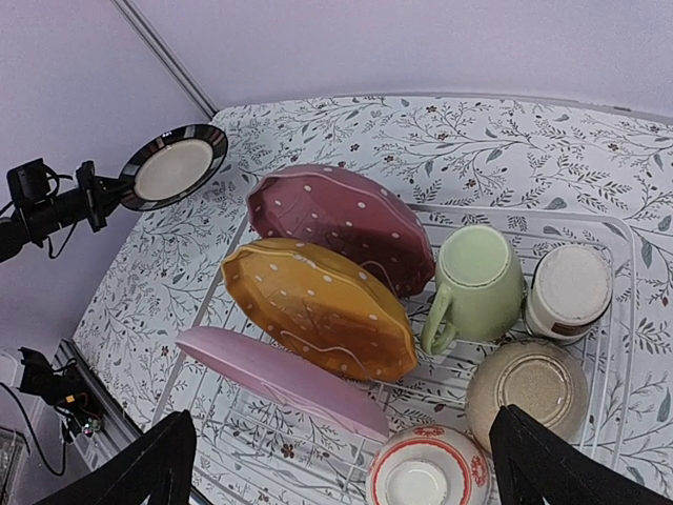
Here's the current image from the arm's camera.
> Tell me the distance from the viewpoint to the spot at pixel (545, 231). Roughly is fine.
371 mm.
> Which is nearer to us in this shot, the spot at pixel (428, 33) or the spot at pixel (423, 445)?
The nearer one is the spot at pixel (423, 445).
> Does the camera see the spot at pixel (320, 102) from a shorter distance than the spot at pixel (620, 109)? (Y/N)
N.
